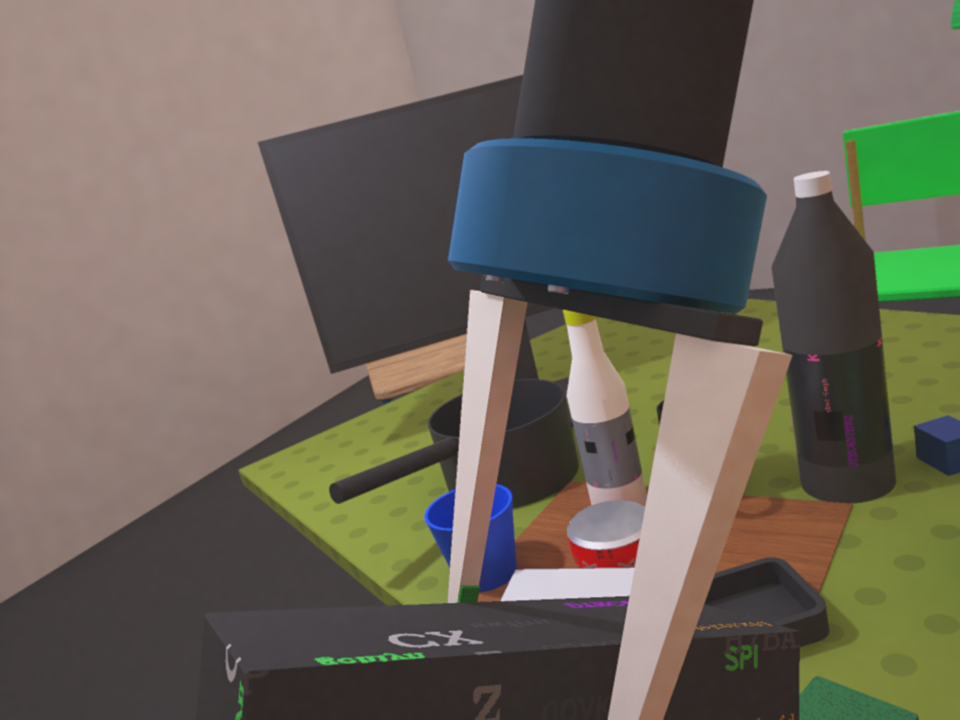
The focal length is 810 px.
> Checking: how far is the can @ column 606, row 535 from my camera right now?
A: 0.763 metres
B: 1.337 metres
A
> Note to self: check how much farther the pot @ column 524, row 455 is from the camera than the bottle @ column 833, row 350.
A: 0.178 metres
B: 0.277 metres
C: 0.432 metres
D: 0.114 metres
A
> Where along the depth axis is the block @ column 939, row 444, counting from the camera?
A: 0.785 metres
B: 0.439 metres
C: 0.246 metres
A
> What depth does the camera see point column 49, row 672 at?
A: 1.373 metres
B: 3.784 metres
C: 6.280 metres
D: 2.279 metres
D
